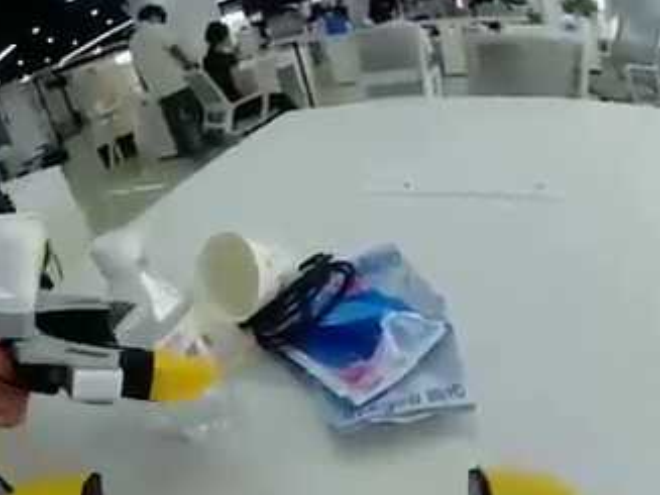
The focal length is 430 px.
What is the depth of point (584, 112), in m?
0.724
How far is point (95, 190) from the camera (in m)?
4.347
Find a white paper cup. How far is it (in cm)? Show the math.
Position in the image: (245, 271)
Edge pixels: (210, 239), (269, 297)
Span in the image = sqrt((269 - 210)^2 + (297 - 239)^2) = 83 px
True span ≈ 7.2 cm
Depth = focal length * true span / span in the image = 430 * 7.2 / 83 = 37.3 cm
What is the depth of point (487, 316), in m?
0.353
